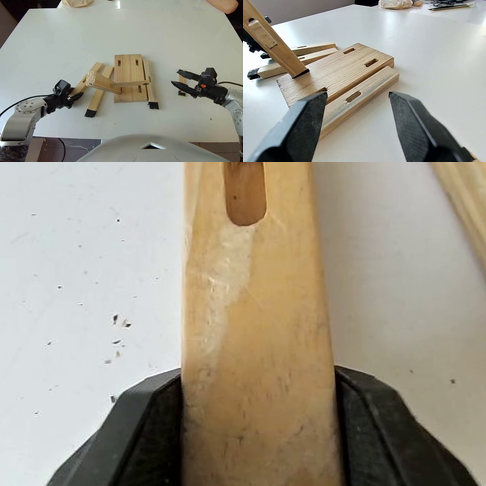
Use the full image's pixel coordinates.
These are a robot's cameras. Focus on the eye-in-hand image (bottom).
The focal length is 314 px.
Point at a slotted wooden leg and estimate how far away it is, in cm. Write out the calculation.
Position in the image: (253, 315)
Endpoints: (182, 334), (329, 334)
Size in pixels = 329 − 182 = 147 px
Actual size ≈ 3.9 cm
Depth = focal length × actual size / size in pixels = 314 × 3.9 / 147 = 8.3 cm
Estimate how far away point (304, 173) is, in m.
0.094
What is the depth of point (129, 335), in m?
0.107
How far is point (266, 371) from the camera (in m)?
0.080
